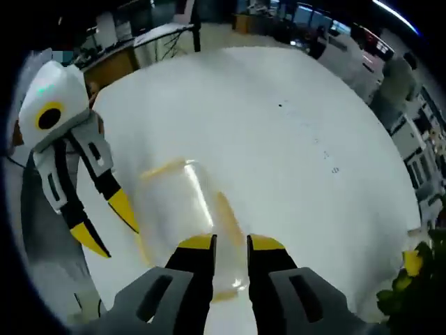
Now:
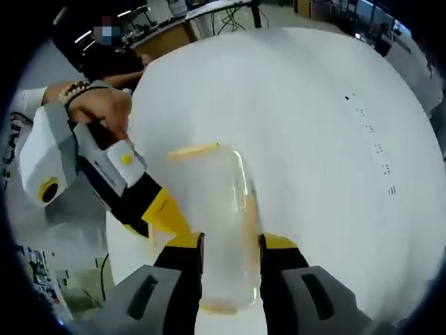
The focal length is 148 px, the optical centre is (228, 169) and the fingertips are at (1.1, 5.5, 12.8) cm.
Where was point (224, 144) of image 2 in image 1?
[185, 157]
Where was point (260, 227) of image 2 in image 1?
[236, 227]
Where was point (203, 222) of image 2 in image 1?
[184, 233]
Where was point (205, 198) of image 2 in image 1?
[180, 211]
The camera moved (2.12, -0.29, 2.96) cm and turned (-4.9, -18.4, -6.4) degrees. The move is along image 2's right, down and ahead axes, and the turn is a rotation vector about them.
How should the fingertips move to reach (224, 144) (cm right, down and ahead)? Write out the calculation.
In image 1: (185, 157)
Lens distortion: small
Without the rotation = (185, 157) rotated by (4.9, 18.4, 6.4) degrees = (236, 143)
Parallax in x = 236 - 224 = 12 px
Pixels from centre = 236 - 228 = 8 px
Depth = (focal length * move right - pixels from centre * move ahead) / parallax = (148 * 2.12 - 8 * 2.96) / 12 = (313.76 - 23.68) / 12 = 290.08 / 12 = 24.2 cm
Right of the camera: about -0.8 cm
Down from the camera: about -4.3 cm
Offset = (right, down, depth) - fingertips = (-0.8, -4.3, 24.2) - (1.1, 5.5, 12.8) = (-1.9, -9.8, 11.4) cm
Would the fingertips close on that exact spot? no
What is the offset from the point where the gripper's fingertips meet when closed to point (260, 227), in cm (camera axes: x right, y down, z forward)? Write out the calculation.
In image 1: (236, 227)
Lens distortion: too large to triangulate
Estimated depth: about 18.4 cm
Right of the camera: about 4.2 cm
Down from the camera: about 7.6 cm
Offset = (right, down, depth) - fingertips = (4.2, 7.6, 18.4) - (1.1, 5.5, 12.8) = (3.1, 2.1, 5.6) cm
Would the fingertips close on that exact spot? no
